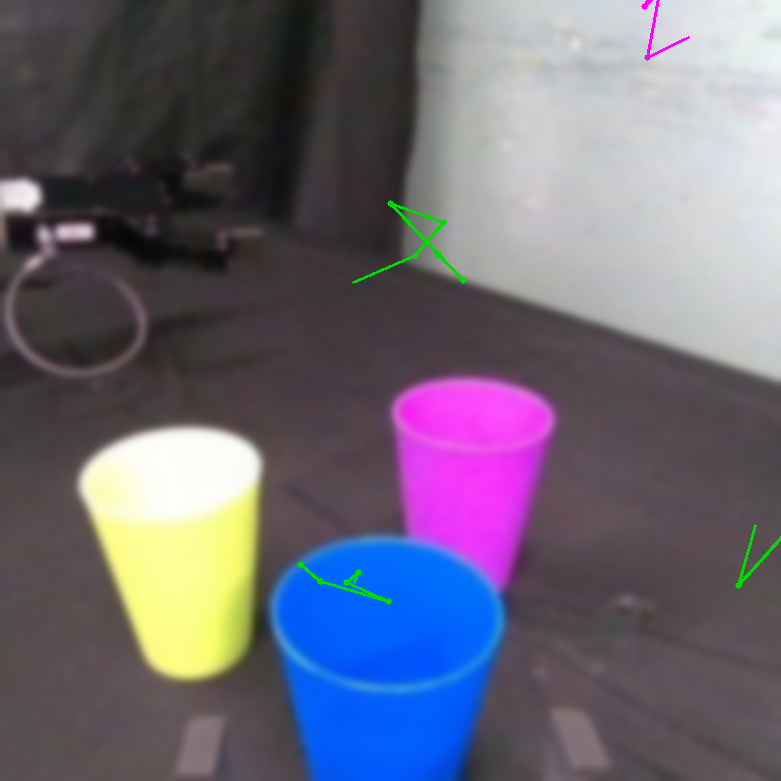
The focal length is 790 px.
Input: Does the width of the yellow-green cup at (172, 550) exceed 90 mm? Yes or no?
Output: no
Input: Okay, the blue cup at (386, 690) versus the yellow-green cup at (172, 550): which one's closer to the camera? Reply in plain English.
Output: Closer: the blue cup
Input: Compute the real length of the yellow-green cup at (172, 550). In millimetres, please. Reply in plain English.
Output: Somewhere around 96 mm.
